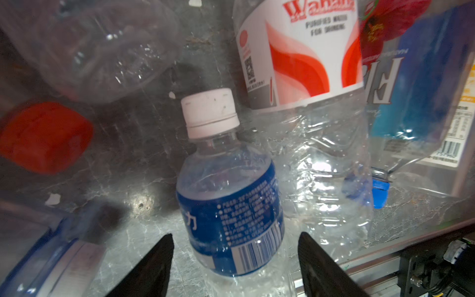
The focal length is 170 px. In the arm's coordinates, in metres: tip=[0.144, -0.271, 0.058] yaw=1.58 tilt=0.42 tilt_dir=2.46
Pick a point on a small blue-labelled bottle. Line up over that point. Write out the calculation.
Small blue-labelled bottle: pixel (229, 205)
Where the gripper would land: (234, 244)
Gap right in the image ≈ -0.006 m
Gap up in the image ≈ 0.026 m
Image right, in the arm's axes = (cos(yaw), sin(yaw)) = (cos(1.58), sin(1.58)) = (-0.009, 1.000)
Image up, in the arm's axes = (-sin(yaw), cos(yaw)) = (-1.000, -0.009)
Move = gap right * image right + gap up * image up = -0.006 * (-0.009, 1.000) + 0.026 * (-1.000, -0.009) = (-0.026, -0.006) m
Goal = tip + move = (0.144, -0.271) + (-0.026, -0.006) = (0.118, -0.277) m
Distance to move = sqrt((-0.026)^2 + (-0.006)^2) = 0.027 m
Already lined up (within 0.02 m)? 0.027 >= 0.02, so no
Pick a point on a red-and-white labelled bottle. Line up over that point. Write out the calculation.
Red-and-white labelled bottle: pixel (300, 56)
Where the gripper would land: (234, 244)
Gap right in the image ≈ 0.031 m
Gap up in the image ≈ 0.093 m
Image right, in the arm's axes = (cos(yaw), sin(yaw)) = (cos(1.58), sin(1.58)) = (-0.009, 1.000)
Image up, in the arm's axes = (-sin(yaw), cos(yaw)) = (-1.000, -0.009)
Move = gap right * image right + gap up * image up = 0.031 * (-0.009, 1.000) + 0.093 * (-1.000, -0.009) = (-0.093, 0.030) m
Goal = tip + move = (0.144, -0.271) + (-0.093, 0.030) = (0.051, -0.241) m
Distance to move = sqrt((-0.093)^2 + 0.030^2) = 0.098 m
Already lined up (within 0.02 m)? 0.098 >= 0.02, so no
